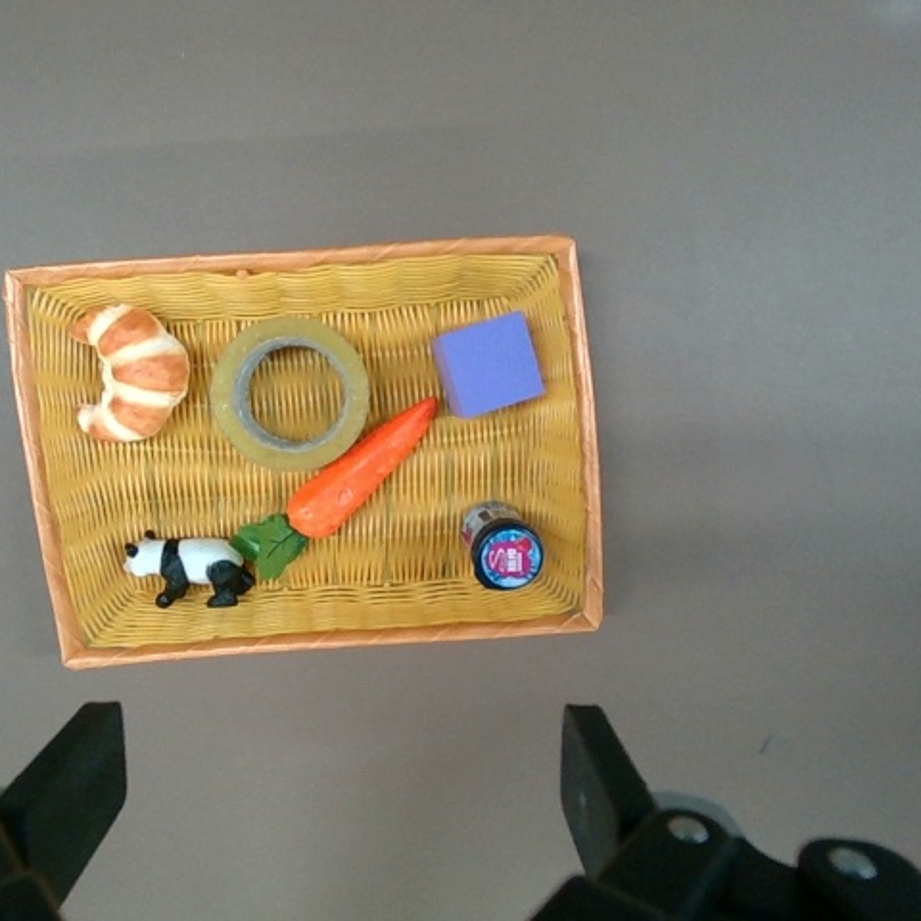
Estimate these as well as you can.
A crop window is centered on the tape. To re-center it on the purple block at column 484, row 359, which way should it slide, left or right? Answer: right
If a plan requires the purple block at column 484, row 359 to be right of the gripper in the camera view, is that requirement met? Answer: yes
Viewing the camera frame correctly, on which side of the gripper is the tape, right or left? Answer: left
